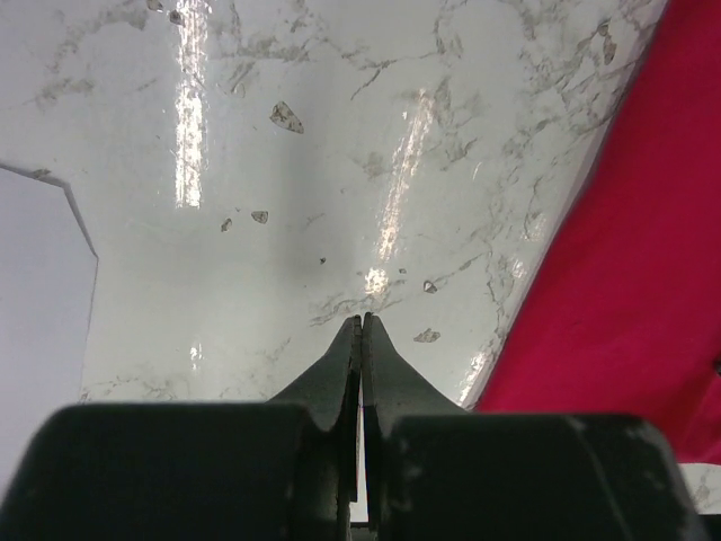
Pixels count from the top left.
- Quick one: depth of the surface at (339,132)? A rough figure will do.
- The camera is 5 inches from the surface at (339,132).
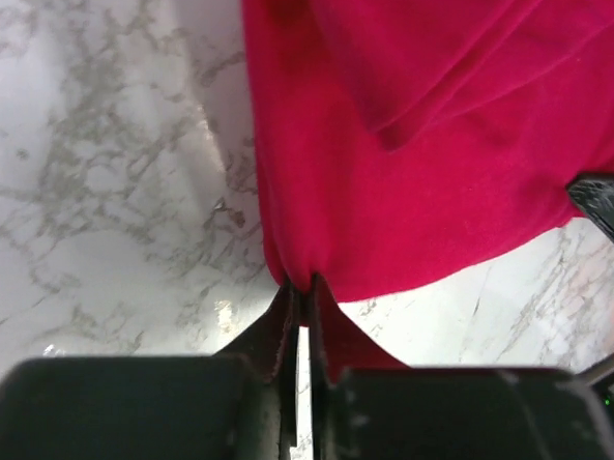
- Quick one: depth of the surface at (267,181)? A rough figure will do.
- The camera is 5 inches from the surface at (267,181).
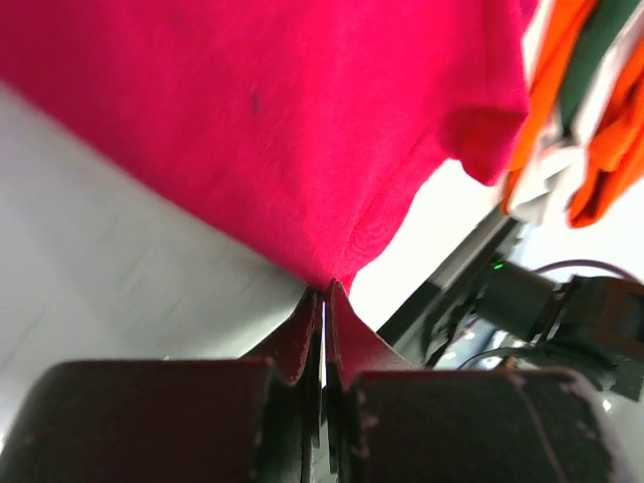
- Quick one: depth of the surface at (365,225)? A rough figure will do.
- The camera is 6 inches from the surface at (365,225).
